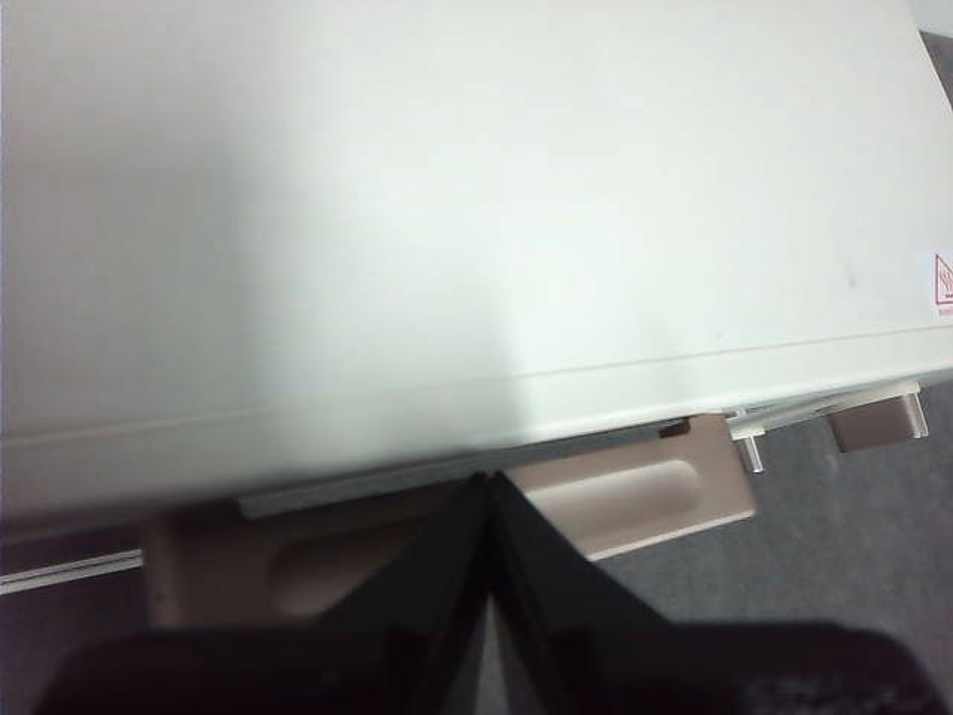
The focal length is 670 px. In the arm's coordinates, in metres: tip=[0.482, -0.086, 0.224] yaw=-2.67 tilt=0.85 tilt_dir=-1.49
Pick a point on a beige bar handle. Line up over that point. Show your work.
Beige bar handle: at (626, 499)
Spot straight below the gripper: (489, 522)
Gap right in the image ~ 0.039 m
Gap up in the image ~ 0.010 m
Image right, in the arm's axes = (cos(yaw), sin(yaw)) = (cos(-2.67), sin(-2.67)) = (-0.891, -0.454)
Image up, in the arm's axes = (-sin(yaw), cos(yaw)) = (0.454, -0.891)
Move = gap right * image right + gap up * image up = 0.039 * (-0.891, -0.454) + 0.010 * (0.454, -0.891) = (-0.030, -0.027) m
New position = tip + move = (0.482, -0.086) + (-0.030, -0.027) = (0.452, -0.113) m
Length of the move = sqrt((-0.030)**2 + (-0.027)**2) = 0.040 m
Already lined up (within 0.02 m)? 0.040 >= 0.02, so no
